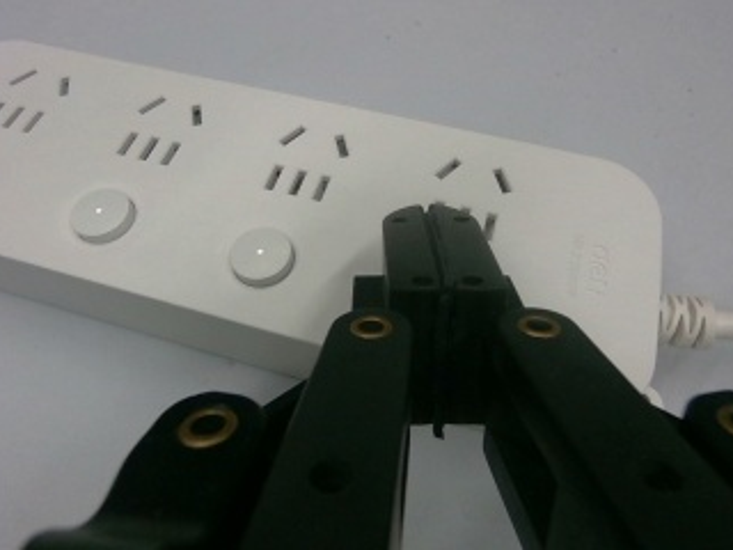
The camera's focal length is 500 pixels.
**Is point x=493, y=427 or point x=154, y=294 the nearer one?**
Point x=493, y=427 is nearer the lens.

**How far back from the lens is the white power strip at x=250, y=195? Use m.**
0.125 m or so.

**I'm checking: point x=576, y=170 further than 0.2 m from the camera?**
Nope

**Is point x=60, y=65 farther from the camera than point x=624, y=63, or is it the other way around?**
I think point x=624, y=63.

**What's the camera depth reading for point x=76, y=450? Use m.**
0.130 m or so.

